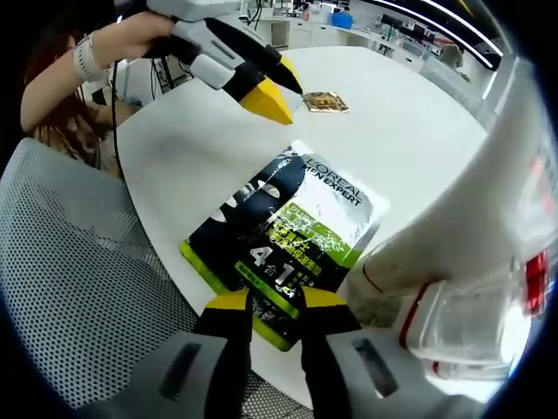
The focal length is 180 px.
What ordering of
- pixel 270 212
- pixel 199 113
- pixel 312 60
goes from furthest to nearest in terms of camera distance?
pixel 312 60 → pixel 199 113 → pixel 270 212

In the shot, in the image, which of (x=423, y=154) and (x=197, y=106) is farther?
(x=197, y=106)

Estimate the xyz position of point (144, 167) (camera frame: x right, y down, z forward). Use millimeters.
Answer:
(-166, -52, 181)

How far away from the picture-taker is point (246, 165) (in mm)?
176

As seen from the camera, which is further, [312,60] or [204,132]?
[312,60]

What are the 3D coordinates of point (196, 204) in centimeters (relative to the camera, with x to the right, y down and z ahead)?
(-7.3, -0.4, 15.6)

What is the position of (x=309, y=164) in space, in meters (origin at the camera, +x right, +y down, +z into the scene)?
(0.031, -0.044, 0.174)

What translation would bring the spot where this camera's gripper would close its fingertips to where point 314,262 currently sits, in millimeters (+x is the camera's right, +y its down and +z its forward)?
(16, -16, 2)

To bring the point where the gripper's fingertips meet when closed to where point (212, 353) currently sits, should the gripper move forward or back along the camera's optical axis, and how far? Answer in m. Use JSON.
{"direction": "back", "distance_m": 0.076}

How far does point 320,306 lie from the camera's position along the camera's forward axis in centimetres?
8.1

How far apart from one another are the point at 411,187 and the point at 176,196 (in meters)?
0.251

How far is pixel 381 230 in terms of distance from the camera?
14.3 cm

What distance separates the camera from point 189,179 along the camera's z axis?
16.9 cm

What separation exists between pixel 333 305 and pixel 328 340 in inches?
1.07

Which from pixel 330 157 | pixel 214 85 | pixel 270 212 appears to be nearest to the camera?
pixel 214 85

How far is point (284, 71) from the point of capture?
152 mm

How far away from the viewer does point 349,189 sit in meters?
0.161

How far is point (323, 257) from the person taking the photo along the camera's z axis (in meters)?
0.131

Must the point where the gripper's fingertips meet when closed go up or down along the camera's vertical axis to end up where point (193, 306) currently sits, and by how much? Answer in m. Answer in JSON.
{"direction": "down", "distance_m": 0.019}

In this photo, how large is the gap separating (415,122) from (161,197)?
404 millimetres

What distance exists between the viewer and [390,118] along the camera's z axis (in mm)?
232

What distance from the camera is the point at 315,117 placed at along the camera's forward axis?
217mm

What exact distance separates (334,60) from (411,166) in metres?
0.413

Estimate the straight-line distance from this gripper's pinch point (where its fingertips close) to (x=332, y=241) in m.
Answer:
0.045

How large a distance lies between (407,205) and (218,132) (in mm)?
230

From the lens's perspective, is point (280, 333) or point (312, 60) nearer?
point (280, 333)

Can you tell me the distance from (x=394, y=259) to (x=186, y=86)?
43.3 cm
